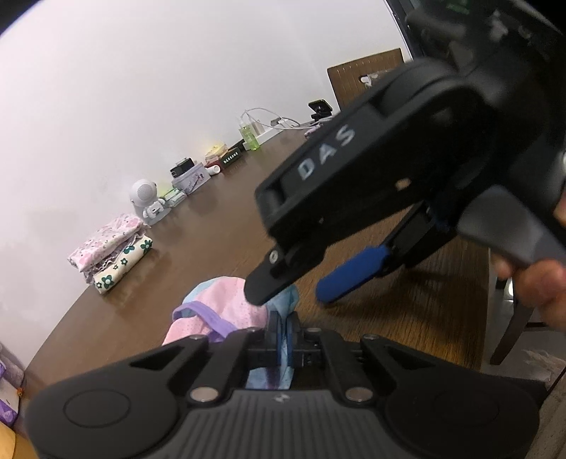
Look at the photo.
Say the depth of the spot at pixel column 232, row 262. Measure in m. 0.298 meters
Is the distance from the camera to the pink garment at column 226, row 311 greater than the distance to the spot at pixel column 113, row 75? No
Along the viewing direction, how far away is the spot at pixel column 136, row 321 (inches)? 11.7 inches
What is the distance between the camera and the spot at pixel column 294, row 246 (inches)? 3.9 inches
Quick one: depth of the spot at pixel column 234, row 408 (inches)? 2.1 inches
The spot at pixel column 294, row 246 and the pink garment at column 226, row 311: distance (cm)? 11.2 centimeters
